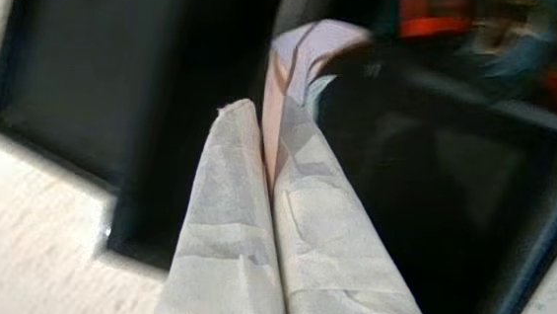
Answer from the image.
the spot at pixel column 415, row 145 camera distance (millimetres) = 238
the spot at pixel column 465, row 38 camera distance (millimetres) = 178
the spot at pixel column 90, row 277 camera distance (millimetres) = 323
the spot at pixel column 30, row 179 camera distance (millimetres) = 318
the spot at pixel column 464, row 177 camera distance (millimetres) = 236
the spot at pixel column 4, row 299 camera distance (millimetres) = 340
